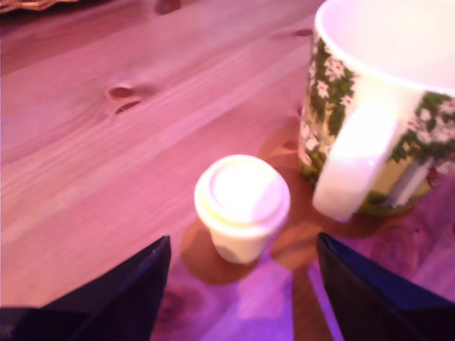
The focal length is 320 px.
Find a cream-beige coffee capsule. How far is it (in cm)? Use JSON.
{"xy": [242, 202], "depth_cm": 11.7}
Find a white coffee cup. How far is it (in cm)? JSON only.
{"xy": [384, 106], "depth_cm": 11.0}
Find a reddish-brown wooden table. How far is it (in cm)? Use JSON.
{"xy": [106, 156], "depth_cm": 18.5}
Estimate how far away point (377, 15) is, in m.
0.155
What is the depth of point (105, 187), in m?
0.171
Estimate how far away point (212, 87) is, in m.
0.228
